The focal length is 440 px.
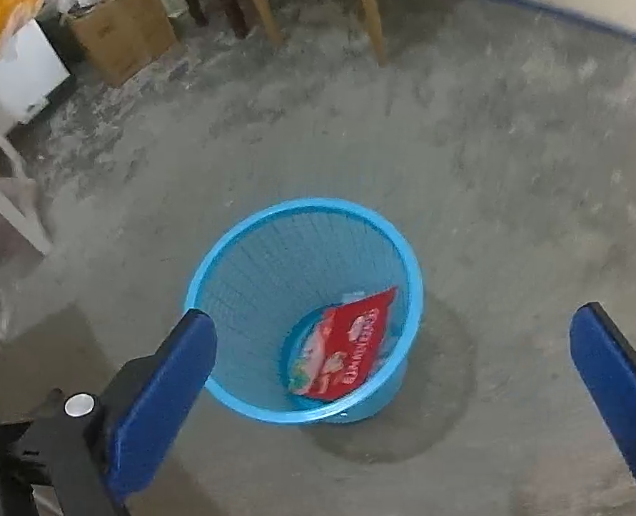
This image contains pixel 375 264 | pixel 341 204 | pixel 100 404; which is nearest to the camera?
pixel 100 404

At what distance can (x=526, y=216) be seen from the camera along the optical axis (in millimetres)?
641

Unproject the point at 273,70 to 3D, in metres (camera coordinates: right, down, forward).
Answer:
(-0.126, -0.478, 1.061)

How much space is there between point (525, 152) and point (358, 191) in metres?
0.310

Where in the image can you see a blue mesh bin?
[304, 313]

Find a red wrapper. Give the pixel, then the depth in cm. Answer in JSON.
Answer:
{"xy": [349, 352], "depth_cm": 51.1}

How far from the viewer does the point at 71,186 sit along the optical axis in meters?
1.075

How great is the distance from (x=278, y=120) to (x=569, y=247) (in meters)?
0.655

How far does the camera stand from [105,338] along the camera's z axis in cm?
77.0

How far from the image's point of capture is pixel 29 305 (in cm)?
88.4

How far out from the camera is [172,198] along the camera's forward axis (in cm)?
91.0

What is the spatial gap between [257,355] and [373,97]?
60.8 cm

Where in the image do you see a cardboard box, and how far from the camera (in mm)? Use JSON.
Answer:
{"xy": [120, 28], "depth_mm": 1184}

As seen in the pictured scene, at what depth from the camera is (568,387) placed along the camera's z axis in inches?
19.46

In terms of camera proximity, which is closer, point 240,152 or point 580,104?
point 580,104

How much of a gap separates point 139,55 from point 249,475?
51.32 inches

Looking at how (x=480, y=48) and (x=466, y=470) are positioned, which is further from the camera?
(x=480, y=48)

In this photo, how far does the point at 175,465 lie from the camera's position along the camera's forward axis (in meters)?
0.608

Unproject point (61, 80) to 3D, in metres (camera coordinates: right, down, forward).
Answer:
(-0.992, -0.603, 1.348)

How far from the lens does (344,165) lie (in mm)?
812
